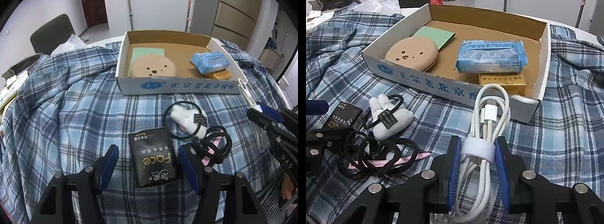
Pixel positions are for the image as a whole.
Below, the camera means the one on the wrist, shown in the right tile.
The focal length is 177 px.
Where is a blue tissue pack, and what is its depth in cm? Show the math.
Position in the image: (490, 56)
Opposite edges: (457, 56), (526, 56)
Apparent size = 526 - 457 = 69 px
Physical size ~ 7.8 cm
Depth = focal length * physical size / apparent size = 177 * 7.8 / 69 = 20.0 cm
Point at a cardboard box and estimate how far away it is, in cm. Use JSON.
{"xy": [447, 89], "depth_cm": 18.7}
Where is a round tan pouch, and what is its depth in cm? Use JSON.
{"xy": [412, 53], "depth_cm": 23.5}
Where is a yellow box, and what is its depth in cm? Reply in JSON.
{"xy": [502, 79], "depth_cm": 19.7}
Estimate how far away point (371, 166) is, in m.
0.134
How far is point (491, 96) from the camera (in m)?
0.146
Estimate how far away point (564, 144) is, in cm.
16.2
